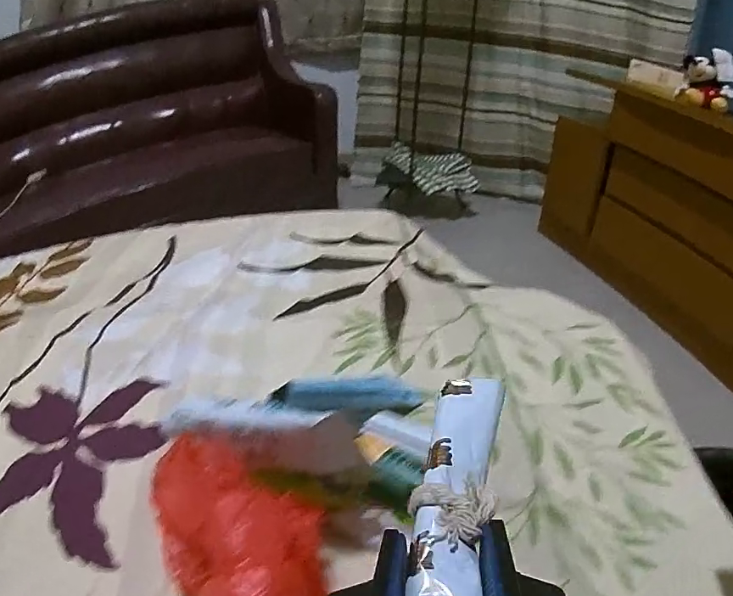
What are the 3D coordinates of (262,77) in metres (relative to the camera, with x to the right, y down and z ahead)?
(-0.466, -0.968, 2.095)

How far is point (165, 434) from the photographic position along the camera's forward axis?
23.8 centimetres

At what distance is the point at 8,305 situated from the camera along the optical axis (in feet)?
1.29

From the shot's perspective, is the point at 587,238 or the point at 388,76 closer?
the point at 587,238

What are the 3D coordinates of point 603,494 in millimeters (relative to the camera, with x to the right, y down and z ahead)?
(105, 85, 202)

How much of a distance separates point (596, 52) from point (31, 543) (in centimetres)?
226.7

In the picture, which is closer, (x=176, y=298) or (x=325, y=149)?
(x=176, y=298)

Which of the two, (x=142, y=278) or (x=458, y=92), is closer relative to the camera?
(x=142, y=278)

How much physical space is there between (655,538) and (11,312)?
19.21 inches

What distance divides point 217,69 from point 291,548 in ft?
7.44

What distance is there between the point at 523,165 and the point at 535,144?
11.2 cm

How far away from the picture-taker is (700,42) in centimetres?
148.4

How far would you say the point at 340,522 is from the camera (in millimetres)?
188

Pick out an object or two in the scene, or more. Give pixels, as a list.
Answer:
- string-tied white wrapper (447,576)

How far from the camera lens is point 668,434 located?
0.764 feet

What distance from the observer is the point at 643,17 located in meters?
1.69

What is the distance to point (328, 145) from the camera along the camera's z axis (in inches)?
73.74

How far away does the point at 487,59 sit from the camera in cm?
200.1
